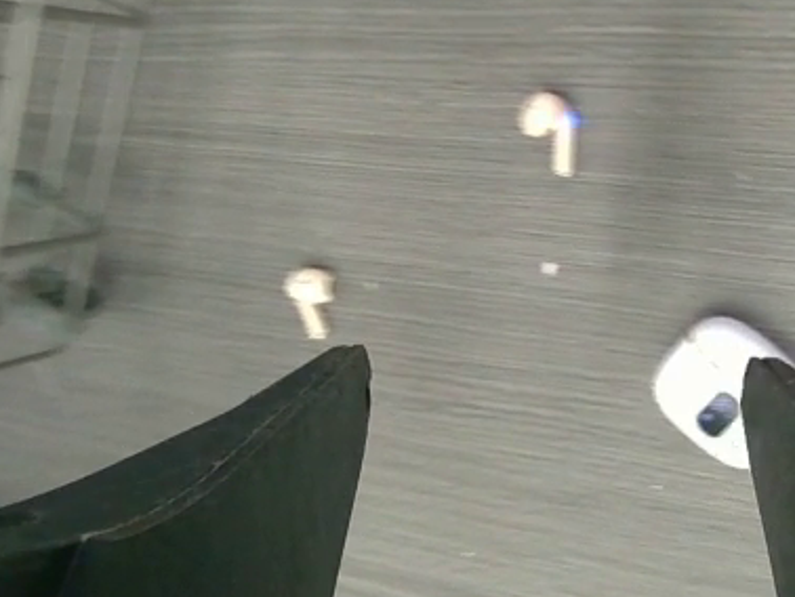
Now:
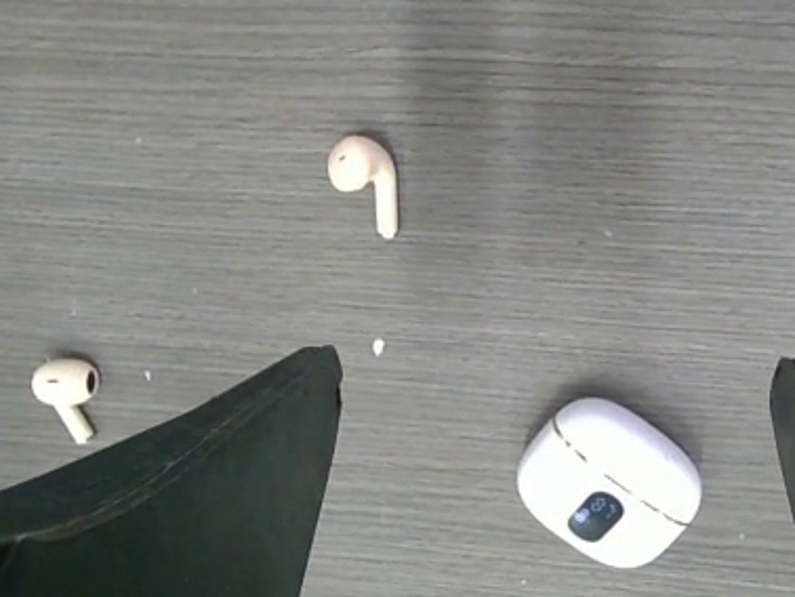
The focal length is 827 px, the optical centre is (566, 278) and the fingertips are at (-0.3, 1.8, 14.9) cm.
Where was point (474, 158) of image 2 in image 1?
[636, 113]
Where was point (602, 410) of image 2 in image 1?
[733, 329]
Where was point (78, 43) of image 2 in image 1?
[349, 26]
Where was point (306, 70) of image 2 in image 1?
[511, 44]
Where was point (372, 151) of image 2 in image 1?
[555, 105]
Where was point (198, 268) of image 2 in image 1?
[417, 199]
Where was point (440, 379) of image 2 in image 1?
[598, 298]
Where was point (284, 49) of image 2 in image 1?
[498, 28]
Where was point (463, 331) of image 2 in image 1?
[620, 257]
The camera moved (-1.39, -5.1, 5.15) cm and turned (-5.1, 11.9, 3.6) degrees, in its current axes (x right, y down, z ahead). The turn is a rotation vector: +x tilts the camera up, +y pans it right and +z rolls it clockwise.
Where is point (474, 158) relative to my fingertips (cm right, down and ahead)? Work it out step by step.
Match in image 1: (636, 113)
Lens distortion: small
Corrected for the turn = (636, 113) rotated by (5.1, -11.9, -3.6) degrees = (450, 35)
Parallax in y = 35 − 158 = -123 px
Pixels from centre = 35 − 278 = -243 px
Depth = (focal length × move down − pixels from centre × move ahead) ÷ parallax = (827 × (-5.1) − (-243) × 5.15) ÷ (-123) = (-4217.7 − (-1251.45)) ÷ (-123) = -2966.25 ÷ (-123) = 24.1 cm
Right of the camera = (x − centre x) × depth ÷ focal length = (474 − 566) × 24.1 ÷ 827 = -2.7 cm
Down from the camera = (y − centre y) × depth ÷ focal length = (158 − 278) × 24.1 ÷ 827 = -3.5 cm
Offset = (right, down, depth) − fingertips = (-2.7, -3.5, 24.1) − (-0.3, 1.8, 14.9) = (-2.4, -5.3, 9.2) cm
Between the fingers? no
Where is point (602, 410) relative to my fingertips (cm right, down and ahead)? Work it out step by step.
Match in image 1: (733, 329)
Lens distortion: small
Corrected for the turn = (733, 329) rotated by (5.1, -11.9, -3.6) degrees = (559, 250)
Parallax in y = 250 − 410 = -160 px
Pixels from centre = 250 − 278 = -28 px
Depth = (focal length × move down − pixels from centre × move ahead) ÷ parallax = (827 × (-5.1) − (-28) × 5.15) ÷ (-160) = (-4217.7 − (-144.2)) ÷ (-160) = -4073.5 ÷ (-160) = 25.5 cm
Right of the camera = (x − centre x) × depth ÷ focal length = (602 − 566) × 25.5 ÷ 827 = 1.1 cm
Down from the camera = (y − centre y) × depth ÷ focal length = (410 − 278) × 25.5 ÷ 827 = 4.1 cm
Offset = (right, down, depth) − fingertips = (1.1, 4.1, 25.5) − (-0.3, 1.8, 14.9) = (1.4, 2.3, 10.6) cm
Between the fingers? no
